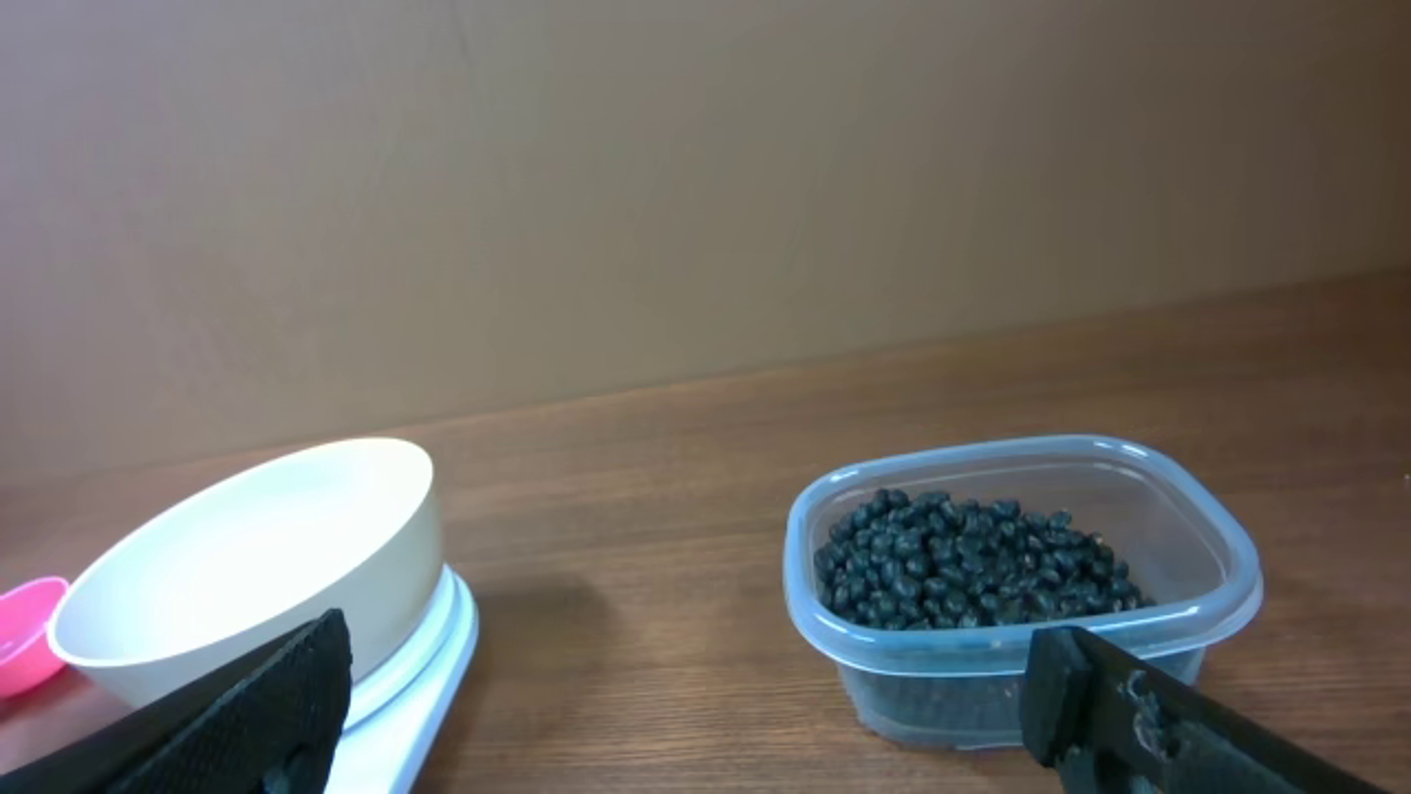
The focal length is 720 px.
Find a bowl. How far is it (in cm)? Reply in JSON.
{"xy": [305, 539], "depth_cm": 40.4}
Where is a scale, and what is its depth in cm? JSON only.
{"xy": [404, 693], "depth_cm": 32.5}
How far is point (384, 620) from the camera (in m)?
0.31
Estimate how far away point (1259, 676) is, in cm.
27.4
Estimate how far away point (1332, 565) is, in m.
0.31
